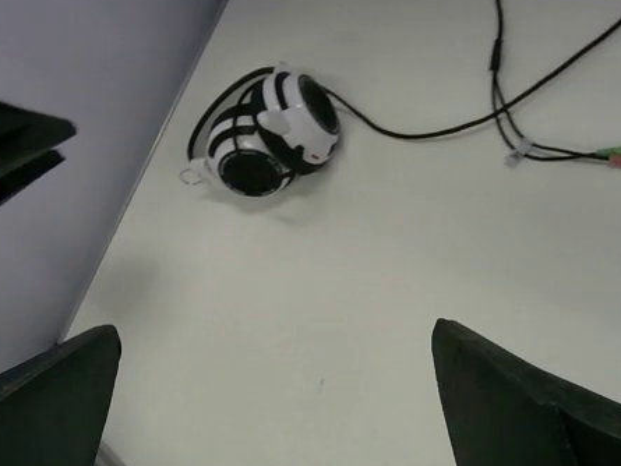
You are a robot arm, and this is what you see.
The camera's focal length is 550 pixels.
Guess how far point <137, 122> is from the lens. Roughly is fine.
About 83 centimeters

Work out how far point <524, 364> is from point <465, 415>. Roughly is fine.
About 2 centimeters

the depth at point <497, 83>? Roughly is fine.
About 48 centimeters

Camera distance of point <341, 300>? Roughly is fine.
About 50 centimeters

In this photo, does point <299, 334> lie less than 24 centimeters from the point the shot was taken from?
No

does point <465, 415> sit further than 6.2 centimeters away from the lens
Yes

